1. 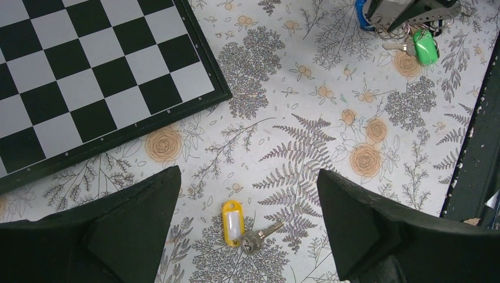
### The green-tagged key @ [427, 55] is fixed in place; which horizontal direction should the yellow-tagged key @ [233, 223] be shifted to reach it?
right

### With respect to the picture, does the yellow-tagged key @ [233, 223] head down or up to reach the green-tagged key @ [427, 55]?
up

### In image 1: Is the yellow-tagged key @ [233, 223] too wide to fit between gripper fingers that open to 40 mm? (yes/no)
No

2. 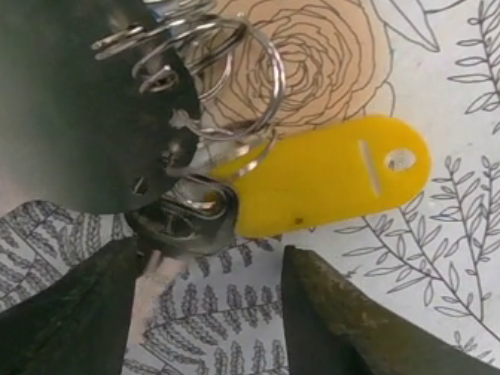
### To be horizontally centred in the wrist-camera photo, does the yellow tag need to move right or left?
left

